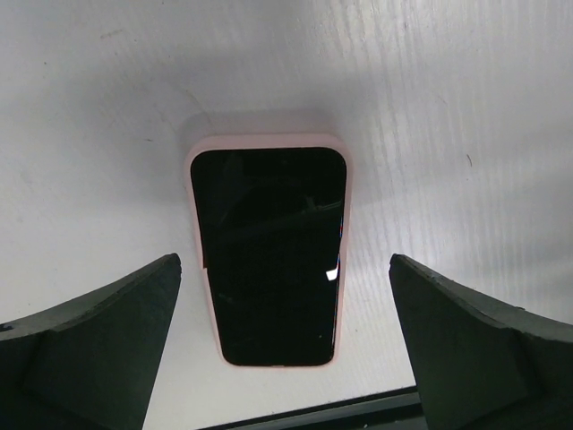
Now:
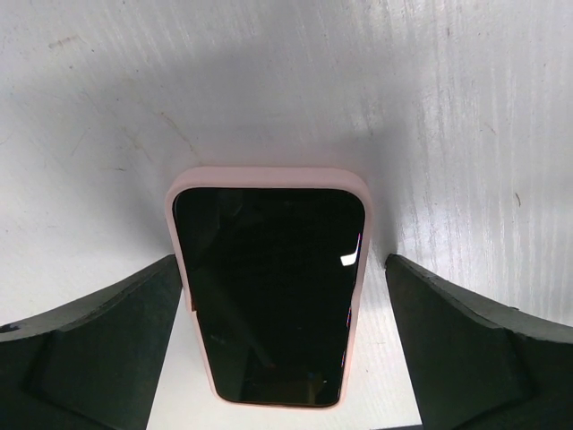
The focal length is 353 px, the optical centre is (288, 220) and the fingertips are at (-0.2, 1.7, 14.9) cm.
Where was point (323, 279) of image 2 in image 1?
[313, 233]
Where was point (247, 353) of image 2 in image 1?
[250, 311]
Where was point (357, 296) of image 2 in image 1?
[344, 252]
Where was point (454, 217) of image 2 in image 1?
[421, 177]
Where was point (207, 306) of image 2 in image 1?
[217, 264]
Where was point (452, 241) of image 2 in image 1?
[421, 199]
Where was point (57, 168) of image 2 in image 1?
[95, 140]
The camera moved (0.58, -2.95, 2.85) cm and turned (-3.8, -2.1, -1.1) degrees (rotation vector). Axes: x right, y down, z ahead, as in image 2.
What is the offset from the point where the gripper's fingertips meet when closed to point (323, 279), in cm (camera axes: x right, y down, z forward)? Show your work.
Same point in image 1: (313, 233)
Lens distortion: small
With the camera's turn undone = (313, 233) rotated by (3.8, 2.1, 1.1) degrees = (326, 210)
Shift in y = 210 - 279 = -69 px
Pixels from centre = 210 - 220 = -10 px
Depth = (focal length × move down - pixels from centre × move ahead) / shift = (353 × (-2.95) - (-10) × 2.85) / (-69) = (-1041.35 - (-28.5)) / (-69) = -1012.85 / (-69) = 14.7 cm
Right of the camera = (x - centre x) × depth / focal length = (323 - 288) × 14.7 / 353 = 1.5 cm
Down from the camera = (y - centre y) × depth / focal length = (279 - 220) × 14.7 / 353 = 2.5 cm
Offset = (right, down, depth) - fingertips = (1.5, 2.5, 14.7) - (-0.2, 1.7, 14.9) = (1.7, 0.8, -0.2) cm
Would closing now pinch that exact spot? yes
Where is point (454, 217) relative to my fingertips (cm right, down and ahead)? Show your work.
Same point in image 1: (421, 177)
Lens distortion: small
With the camera's turn undone = (421, 177) rotated by (3.8, 2.1, 1.1) degrees = (439, 155)
Shift in y = 155 - 217 = -62 px
Pixels from centre = 155 - 220 = -65 px
Depth = (focal length × move down - pixels from centre × move ahead) / shift = (353 × (-2.95) - (-65) × 2.85) / (-62) = (-1041.35 - (-185.25)) / (-62) = -856.1 / (-62) = 13.8 cm
Right of the camera = (x - centre x) × depth / focal length = (454 - 288) × 13.8 / 353 = 6.5 cm
Down from the camera = (y - centre y) × depth / focal length = (217 - 220) × 13.8 / 353 = -0.1 cm
Offset = (right, down, depth) - fingertips = (6.5, -0.1, 13.8) - (-0.2, 1.7, 14.9) = (6.7, -1.8, -1.1) cm
Would closing now pinch that exact spot? no
